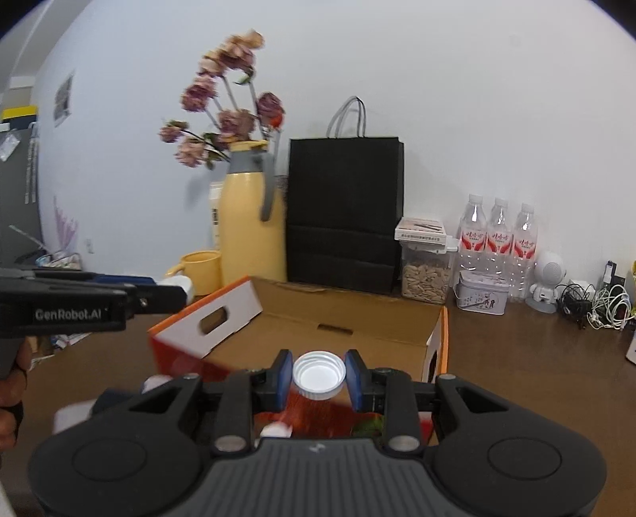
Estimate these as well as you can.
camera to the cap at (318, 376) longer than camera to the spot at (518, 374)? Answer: No.
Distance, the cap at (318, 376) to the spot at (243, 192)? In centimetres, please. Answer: About 47.5 centimetres apart.
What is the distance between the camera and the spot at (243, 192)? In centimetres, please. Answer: 52.5 centimetres or so.
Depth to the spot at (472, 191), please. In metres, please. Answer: 0.583 metres from the camera.
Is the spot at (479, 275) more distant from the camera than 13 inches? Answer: Yes.
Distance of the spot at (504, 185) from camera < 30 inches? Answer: Yes.
